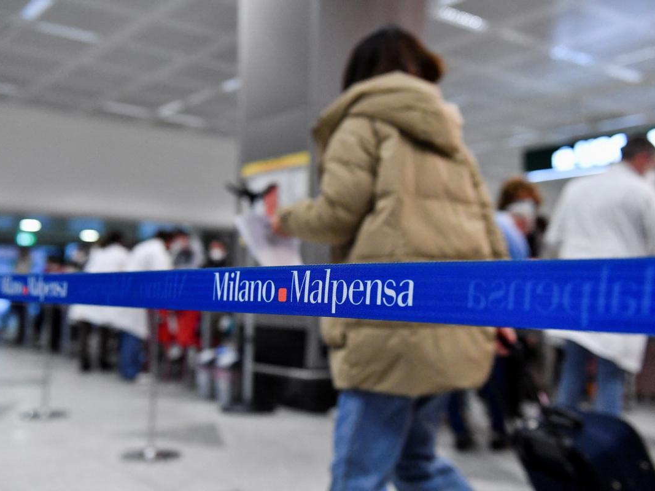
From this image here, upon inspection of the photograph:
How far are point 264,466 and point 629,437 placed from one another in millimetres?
1615

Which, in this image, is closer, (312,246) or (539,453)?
(539,453)

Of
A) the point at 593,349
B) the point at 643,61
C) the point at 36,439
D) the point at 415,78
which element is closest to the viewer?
the point at 415,78

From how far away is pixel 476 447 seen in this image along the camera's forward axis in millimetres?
3387

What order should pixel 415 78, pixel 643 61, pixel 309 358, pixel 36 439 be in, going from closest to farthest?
1. pixel 415 78
2. pixel 36 439
3. pixel 309 358
4. pixel 643 61

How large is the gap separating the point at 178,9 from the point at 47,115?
5.29 m

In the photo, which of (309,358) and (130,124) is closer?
(309,358)

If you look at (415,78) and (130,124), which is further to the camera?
(130,124)

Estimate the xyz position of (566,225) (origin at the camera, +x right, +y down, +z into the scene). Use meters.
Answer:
(1.12, -0.09, 3.01)

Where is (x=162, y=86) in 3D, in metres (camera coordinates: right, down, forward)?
(-2.40, -2.31, 9.21)

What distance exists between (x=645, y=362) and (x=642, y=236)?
265 cm

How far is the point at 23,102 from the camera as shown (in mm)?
10336

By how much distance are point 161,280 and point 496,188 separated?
16.1 metres

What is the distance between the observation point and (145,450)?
2.98m

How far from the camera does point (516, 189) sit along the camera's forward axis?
358cm

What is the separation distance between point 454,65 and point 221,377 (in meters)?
5.50

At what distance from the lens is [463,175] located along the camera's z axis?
1.65 m

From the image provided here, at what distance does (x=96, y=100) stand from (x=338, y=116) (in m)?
9.44

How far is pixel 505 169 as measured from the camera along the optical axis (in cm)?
1533

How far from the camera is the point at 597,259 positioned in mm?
701

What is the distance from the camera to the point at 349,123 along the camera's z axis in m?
1.55

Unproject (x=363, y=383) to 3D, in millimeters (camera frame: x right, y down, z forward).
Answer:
(81, 313, 1448)

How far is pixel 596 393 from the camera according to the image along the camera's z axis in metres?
2.80
